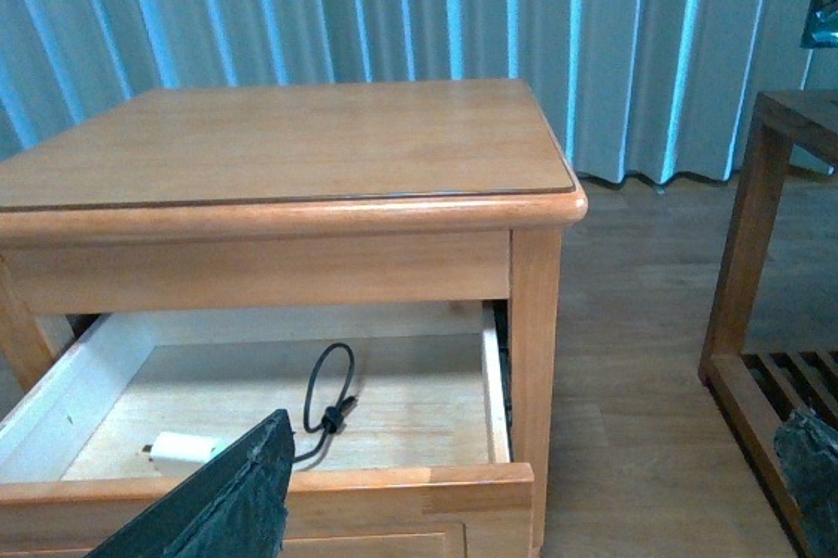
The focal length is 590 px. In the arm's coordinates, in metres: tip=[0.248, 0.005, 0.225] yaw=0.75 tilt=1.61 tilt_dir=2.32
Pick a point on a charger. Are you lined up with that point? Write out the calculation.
Charger: at (185, 447)
Where the gripper would land if it went straight down: below the image
Offset right in the image ≈ -0.233 m
Offset up in the image ≈ 0.253 m
Image right, in the arm's axes = (cos(yaw), sin(yaw)) = (cos(0.75), sin(0.75)) = (0.732, 0.682)
Image up, in the arm's axes = (-sin(yaw), cos(yaw)) = (-0.682, 0.732)
Move = offset right · image right + offset up · image up = -0.233 · (0.732, 0.682) + 0.253 · (-0.682, 0.732) = (-0.343, 0.026) m
New position = tip + move = (0.248, 0.005) + (-0.343, 0.026) = (-0.095, 0.031) m
Length of the move = √((-0.343)² + 0.026²) = 0.344 m
Lined up (within 0.02 m)? 0.344 ≥ 0.02, so no
